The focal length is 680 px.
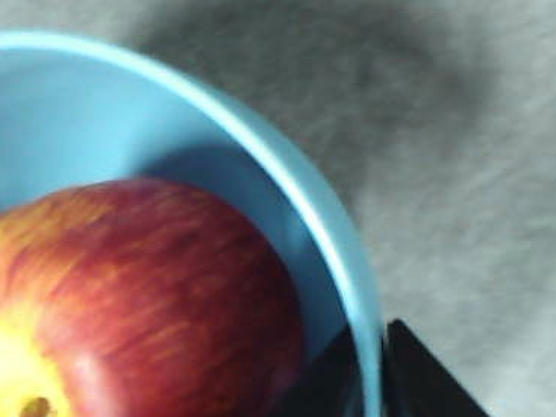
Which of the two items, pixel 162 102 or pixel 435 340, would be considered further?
pixel 435 340

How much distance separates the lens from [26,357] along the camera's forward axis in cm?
10.9

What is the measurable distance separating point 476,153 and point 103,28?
9.9 centimetres

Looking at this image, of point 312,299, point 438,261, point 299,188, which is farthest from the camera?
point 438,261

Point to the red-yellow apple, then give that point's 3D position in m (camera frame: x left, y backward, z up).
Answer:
(90, 348), at (0.027, -0.106, -0.020)

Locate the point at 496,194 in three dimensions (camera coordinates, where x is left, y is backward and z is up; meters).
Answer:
(-0.049, -0.148, 0.003)

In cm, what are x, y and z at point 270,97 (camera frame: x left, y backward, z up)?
(0.2, -16.5, 2.7)

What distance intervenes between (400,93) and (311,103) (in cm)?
2.2

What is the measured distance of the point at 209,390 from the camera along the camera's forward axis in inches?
4.32

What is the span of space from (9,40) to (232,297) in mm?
55

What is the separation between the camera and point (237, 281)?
0.395 feet

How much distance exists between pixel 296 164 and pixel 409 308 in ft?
0.223

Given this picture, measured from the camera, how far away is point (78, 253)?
0.367 ft

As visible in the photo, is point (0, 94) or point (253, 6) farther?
point (253, 6)

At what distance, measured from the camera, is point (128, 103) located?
13.9 cm

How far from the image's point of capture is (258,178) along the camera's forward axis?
5.37 inches

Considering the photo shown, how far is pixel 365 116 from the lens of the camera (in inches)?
6.17

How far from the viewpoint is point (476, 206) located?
15.1 centimetres
